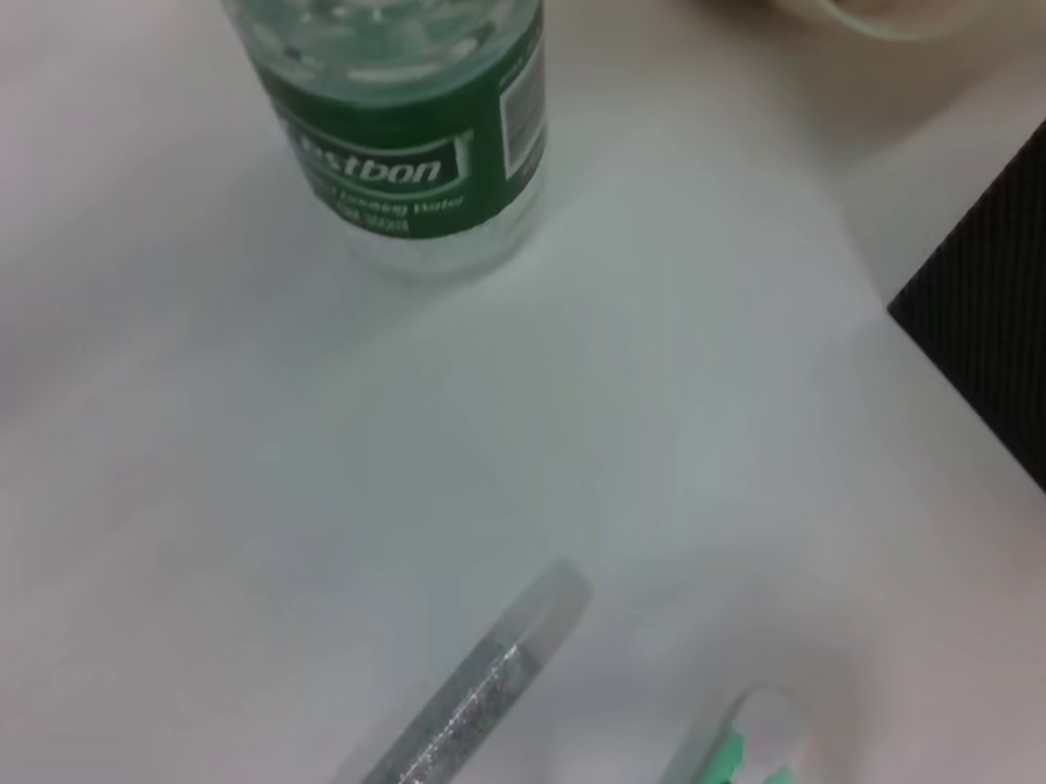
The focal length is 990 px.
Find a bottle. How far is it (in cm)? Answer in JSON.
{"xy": [409, 102], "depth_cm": 18.0}
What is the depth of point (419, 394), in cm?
24.5
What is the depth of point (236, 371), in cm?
24.7
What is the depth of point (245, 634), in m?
0.227
